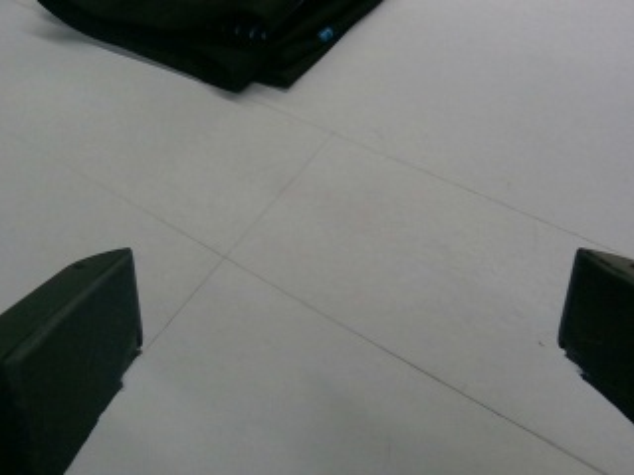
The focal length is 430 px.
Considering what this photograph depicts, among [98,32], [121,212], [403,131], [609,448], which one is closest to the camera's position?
[609,448]

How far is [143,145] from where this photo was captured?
0.227 metres

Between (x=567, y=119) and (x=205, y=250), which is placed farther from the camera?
(x=567, y=119)

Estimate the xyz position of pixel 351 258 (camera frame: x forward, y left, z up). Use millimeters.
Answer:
(189, -15, -9)

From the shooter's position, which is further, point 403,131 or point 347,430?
point 403,131

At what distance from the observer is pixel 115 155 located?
0.223 metres

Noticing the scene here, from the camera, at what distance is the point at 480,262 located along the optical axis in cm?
18.9

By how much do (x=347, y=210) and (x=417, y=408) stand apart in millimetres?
92

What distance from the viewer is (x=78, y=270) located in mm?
78

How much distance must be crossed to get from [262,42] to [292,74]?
0.088 ft

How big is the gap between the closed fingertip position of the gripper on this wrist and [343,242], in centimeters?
8.2

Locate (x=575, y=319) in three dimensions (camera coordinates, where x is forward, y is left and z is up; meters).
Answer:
(0.086, -0.051, -0.016)

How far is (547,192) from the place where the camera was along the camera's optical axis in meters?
0.212

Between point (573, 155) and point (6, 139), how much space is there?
303 millimetres

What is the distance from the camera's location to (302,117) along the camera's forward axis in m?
0.240

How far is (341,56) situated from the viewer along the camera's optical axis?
27.2 centimetres

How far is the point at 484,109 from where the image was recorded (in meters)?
0.245

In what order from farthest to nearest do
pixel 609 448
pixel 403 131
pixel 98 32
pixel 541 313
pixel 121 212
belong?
pixel 98 32 > pixel 403 131 > pixel 121 212 > pixel 541 313 > pixel 609 448

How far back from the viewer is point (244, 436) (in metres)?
0.149

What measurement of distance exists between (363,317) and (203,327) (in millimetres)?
64

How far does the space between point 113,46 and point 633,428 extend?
0.335 m

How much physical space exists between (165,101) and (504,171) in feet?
0.623

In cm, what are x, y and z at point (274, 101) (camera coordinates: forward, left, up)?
(24.7, 2.5, 7.8)

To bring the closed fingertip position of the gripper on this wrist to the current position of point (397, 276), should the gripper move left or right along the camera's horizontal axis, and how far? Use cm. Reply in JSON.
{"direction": "right", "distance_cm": 2.8}

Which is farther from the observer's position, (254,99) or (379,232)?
(254,99)

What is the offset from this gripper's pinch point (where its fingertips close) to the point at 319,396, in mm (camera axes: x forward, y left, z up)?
(44, 6, -51)

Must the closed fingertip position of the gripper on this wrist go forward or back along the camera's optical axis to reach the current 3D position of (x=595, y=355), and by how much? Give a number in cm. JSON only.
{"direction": "back", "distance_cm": 3.1}
